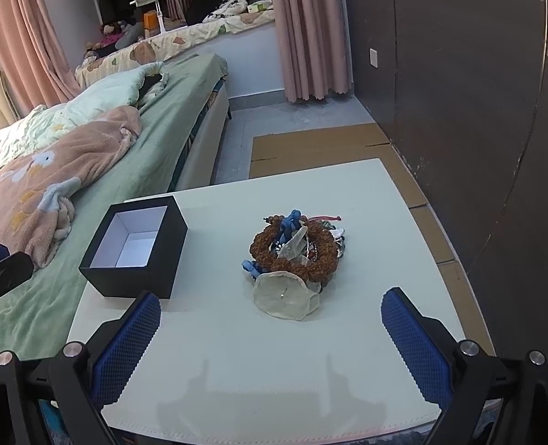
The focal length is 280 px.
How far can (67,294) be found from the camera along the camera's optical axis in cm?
32.5

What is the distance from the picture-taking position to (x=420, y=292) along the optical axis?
250 millimetres

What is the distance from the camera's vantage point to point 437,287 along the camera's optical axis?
0.248 meters

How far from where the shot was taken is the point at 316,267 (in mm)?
261

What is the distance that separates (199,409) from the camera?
0.678 ft

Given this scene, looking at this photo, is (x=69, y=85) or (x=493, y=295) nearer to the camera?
(x=493, y=295)

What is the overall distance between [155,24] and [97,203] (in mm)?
1686

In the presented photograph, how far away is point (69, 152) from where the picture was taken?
21.05 inches

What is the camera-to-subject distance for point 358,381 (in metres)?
0.207

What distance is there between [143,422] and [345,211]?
33.8cm

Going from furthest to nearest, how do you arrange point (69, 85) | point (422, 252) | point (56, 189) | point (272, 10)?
point (69, 85) → point (272, 10) → point (56, 189) → point (422, 252)

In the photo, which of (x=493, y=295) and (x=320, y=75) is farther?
(x=320, y=75)

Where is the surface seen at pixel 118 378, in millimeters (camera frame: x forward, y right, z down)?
(68, -48, 50)

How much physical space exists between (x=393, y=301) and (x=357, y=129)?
4.749ft

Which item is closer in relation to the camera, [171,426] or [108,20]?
[171,426]

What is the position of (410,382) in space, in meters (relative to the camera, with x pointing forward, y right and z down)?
(0.193, 0.118, 0.139)

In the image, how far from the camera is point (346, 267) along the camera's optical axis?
295mm

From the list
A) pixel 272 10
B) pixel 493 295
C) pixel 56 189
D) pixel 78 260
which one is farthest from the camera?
pixel 272 10

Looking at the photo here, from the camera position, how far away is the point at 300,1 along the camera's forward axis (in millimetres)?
1208

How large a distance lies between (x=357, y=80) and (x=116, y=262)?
1.710 metres

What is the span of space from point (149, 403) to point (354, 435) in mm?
188

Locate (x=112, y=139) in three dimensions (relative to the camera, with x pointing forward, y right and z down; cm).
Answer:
(62.1, -42.2, -21.2)

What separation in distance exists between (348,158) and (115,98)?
993 mm
